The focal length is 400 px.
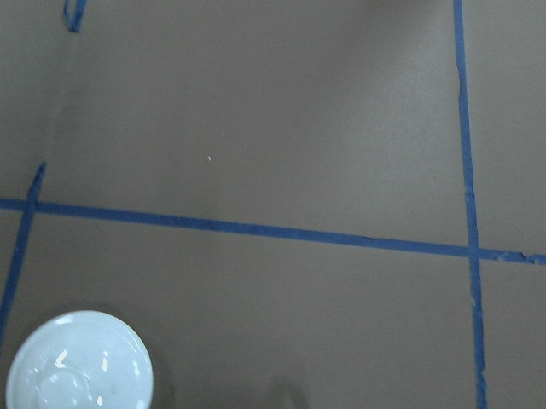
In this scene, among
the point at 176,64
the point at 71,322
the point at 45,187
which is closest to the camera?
the point at 71,322

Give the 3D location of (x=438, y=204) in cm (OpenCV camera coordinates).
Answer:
(15.1, -0.2, 36.2)

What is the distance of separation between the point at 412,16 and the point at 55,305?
430 millimetres

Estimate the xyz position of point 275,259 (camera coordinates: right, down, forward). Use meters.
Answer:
(0.002, 0.046, 0.339)

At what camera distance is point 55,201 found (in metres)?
0.335

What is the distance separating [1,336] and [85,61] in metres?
0.247

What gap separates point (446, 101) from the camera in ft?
1.272

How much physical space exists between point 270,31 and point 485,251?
29.0cm

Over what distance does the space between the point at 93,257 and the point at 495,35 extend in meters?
0.448

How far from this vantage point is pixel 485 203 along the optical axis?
366 millimetres

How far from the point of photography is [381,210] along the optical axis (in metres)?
0.356

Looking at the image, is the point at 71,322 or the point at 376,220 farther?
the point at 376,220

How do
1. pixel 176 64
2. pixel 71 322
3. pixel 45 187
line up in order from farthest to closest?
pixel 176 64, pixel 45 187, pixel 71 322

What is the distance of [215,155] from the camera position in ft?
1.169

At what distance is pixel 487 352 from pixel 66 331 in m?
0.342

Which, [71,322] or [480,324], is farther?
[480,324]

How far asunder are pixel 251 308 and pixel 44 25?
0.326 metres

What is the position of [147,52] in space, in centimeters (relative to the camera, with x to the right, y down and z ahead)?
(-11.9, -14.6, 37.4)

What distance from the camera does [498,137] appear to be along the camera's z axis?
15.09 inches

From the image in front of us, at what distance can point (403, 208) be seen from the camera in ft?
1.175

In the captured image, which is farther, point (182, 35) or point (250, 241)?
point (182, 35)

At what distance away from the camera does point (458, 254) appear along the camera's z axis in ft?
1.157

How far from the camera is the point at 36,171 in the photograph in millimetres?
340
